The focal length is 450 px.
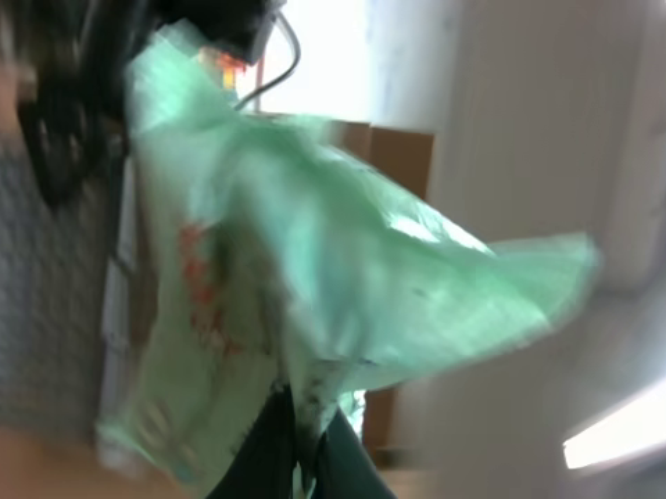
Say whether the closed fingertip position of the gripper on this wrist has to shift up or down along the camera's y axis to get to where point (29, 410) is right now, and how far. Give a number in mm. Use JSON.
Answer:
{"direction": "down", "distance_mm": 157}

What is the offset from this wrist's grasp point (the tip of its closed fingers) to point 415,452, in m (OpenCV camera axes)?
(0.193, 0.431, 0.946)

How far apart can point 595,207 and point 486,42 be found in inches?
25.45

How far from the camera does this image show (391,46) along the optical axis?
1.466m

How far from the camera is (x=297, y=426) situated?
76mm

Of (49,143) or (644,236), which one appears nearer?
(49,143)

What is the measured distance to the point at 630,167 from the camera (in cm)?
149.6

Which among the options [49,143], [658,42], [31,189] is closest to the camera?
[49,143]

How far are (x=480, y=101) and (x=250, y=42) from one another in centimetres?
133.6

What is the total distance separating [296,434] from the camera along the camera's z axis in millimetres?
74

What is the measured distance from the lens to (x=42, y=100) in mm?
301

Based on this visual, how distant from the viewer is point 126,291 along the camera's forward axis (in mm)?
478

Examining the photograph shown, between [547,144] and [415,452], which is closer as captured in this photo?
[415,452]

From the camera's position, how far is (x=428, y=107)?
150.2 centimetres

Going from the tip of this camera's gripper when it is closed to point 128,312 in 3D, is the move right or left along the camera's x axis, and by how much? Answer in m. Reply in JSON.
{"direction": "left", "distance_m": 0.218}

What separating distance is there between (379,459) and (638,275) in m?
1.109

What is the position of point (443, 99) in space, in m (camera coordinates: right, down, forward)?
(0.360, -0.495, 1.500)

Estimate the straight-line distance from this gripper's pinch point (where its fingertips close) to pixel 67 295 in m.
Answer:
0.503

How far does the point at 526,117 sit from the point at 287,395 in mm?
1612

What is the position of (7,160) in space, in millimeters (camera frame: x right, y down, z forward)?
(-370, -102, 485)

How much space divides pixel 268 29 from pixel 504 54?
54.37 inches

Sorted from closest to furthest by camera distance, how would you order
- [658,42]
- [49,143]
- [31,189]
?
[49,143], [31,189], [658,42]

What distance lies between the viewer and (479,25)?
4.826 feet

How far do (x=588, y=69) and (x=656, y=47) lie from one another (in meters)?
0.196

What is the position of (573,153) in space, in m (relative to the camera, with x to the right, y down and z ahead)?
(0.779, -0.313, 1.502)

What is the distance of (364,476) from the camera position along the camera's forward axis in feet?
0.201

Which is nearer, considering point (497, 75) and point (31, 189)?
point (31, 189)
